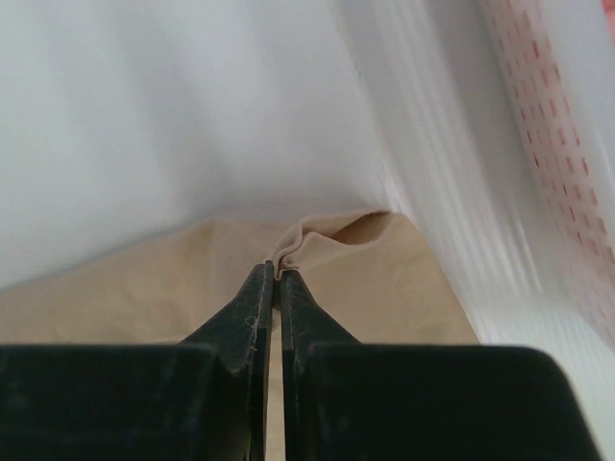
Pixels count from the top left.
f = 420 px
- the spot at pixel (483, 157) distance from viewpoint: 0.220m
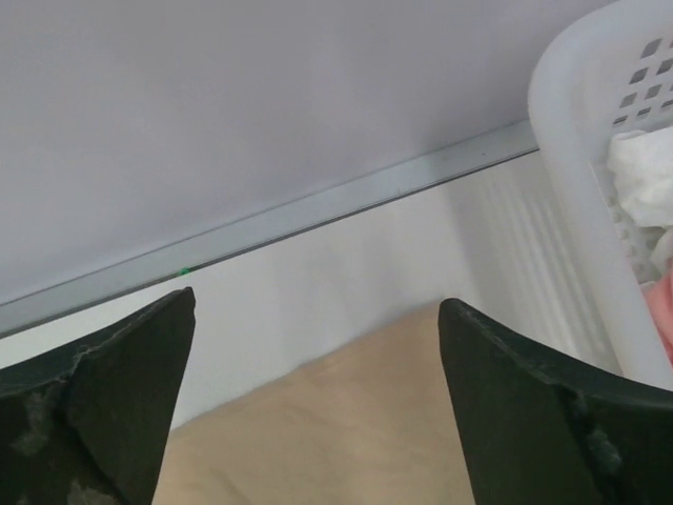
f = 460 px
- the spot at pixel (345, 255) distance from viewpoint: 0.285m
